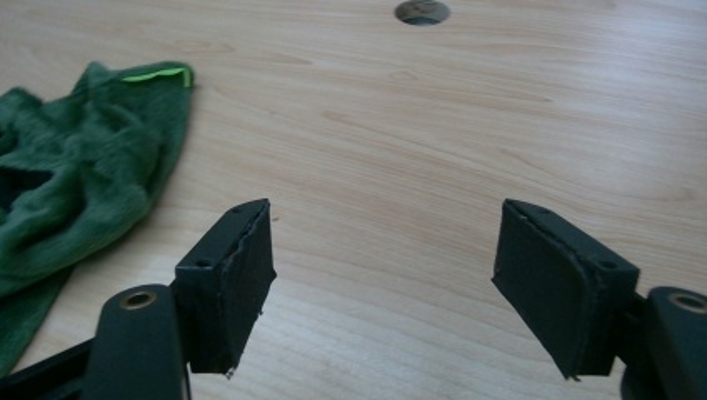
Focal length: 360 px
From the camera, how far is the point at (694, 224), in inches? Approx. 7.0 in.
camera to the cloth at (82, 167) distance pls
In inches, please. Approx. 7.6 in.
How far do you reckon the point at (527, 367) is from the cloth at (82, 167), in inches? Approx. 9.3 in.
Estimate the distance that separates the point at (472, 207) and the point at (672, 305). In inches, please. Approx. 5.2 in.
Please report the distance between the lens and the point at (674, 84). In inches, please. Approx. 9.5 in.
I'd like the distance from the camera to the point at (672, 305). In inches, please. Approx. 2.4 in.
